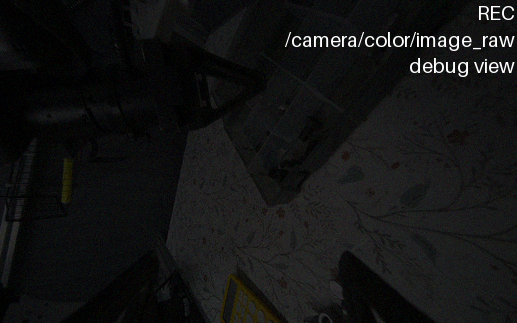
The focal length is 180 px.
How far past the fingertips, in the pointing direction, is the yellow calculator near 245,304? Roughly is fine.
It's 10 cm.
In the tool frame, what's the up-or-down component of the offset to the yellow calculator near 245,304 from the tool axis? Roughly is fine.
Should be 25 cm down.
